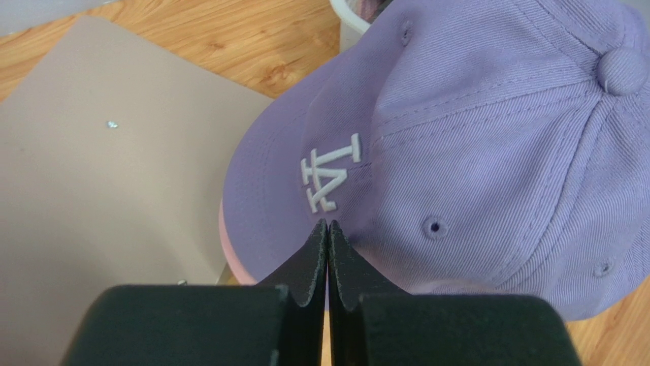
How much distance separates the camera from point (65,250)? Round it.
0.26 m

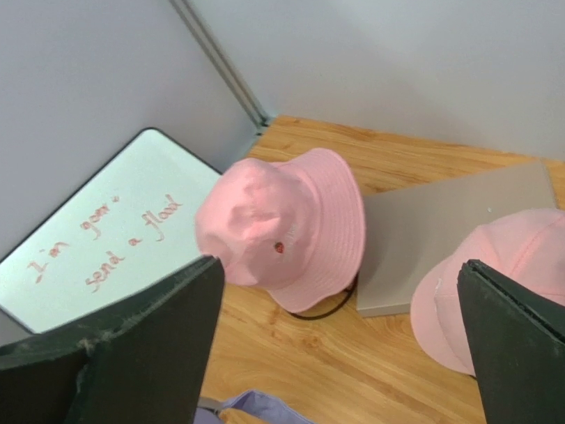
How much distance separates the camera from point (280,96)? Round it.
1.02 m

